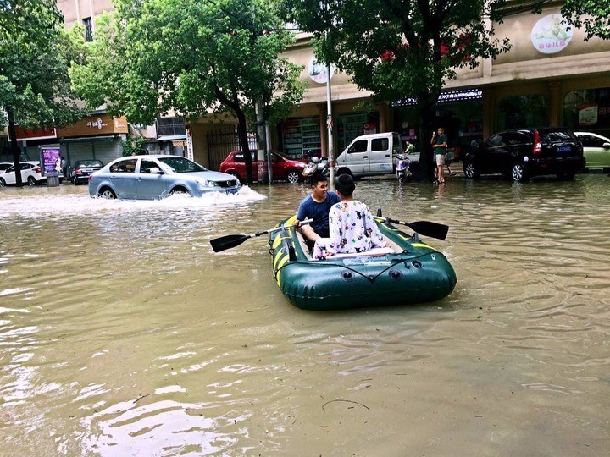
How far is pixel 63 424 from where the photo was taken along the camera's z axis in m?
3.25

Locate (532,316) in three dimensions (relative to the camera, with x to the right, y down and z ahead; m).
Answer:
(1.93, 0.75, 4.71)

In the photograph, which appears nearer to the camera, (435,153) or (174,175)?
(174,175)

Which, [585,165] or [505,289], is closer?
[505,289]

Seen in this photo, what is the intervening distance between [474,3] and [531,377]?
14.9 metres

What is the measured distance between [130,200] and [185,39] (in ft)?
23.4

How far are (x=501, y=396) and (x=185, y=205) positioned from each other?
36.2 ft

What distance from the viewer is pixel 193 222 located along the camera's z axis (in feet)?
35.4

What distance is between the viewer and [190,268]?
697cm

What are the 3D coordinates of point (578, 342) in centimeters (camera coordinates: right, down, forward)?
(202, 84, 411)

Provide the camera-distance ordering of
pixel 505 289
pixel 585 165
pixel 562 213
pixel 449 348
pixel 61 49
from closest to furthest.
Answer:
pixel 449 348, pixel 505 289, pixel 562 213, pixel 585 165, pixel 61 49

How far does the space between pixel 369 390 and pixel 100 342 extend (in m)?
2.34

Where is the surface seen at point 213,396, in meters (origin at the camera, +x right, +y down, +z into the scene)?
(-0.58, 1.06, 3.52)

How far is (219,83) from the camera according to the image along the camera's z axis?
19.8 meters

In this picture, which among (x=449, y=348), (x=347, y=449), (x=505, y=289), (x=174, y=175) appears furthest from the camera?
(x=174, y=175)

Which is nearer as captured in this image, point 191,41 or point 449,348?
point 449,348

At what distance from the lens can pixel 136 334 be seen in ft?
15.4

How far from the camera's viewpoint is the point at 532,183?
15.7 metres

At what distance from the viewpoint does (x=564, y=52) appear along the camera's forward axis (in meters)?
19.4

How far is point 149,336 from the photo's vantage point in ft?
15.2

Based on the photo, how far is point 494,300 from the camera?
5191mm

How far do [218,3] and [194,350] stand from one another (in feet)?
55.4

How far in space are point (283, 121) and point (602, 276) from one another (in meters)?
22.6
